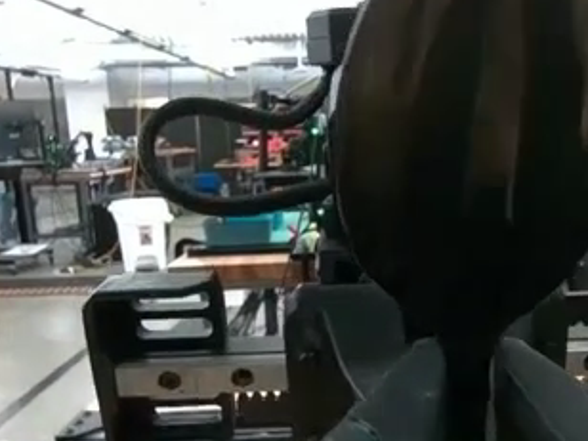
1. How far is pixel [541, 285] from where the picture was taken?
Approx. 99 mm
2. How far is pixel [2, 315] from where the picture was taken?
Approx. 4415 mm
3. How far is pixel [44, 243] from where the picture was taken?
Approx. 5527 mm
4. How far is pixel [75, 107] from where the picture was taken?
Approx. 5536 mm
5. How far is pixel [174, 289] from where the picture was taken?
Approx. 188 mm
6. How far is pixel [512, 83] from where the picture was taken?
Approx. 94 mm
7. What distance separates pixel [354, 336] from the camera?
Approx. 157 mm
